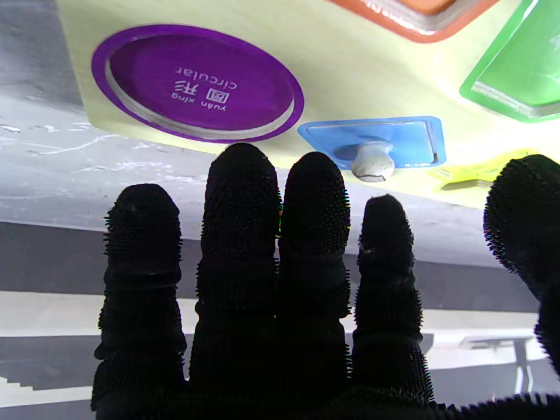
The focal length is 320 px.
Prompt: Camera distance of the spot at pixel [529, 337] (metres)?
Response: 0.656 metres

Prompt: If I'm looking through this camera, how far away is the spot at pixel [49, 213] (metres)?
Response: 0.253 metres

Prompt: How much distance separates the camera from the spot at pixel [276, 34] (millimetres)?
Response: 64 millimetres

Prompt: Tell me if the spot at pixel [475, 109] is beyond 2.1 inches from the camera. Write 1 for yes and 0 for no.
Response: 1

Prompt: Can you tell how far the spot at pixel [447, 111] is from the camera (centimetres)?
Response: 8.7 centimetres

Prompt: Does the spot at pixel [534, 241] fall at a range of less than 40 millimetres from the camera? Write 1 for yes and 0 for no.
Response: 0

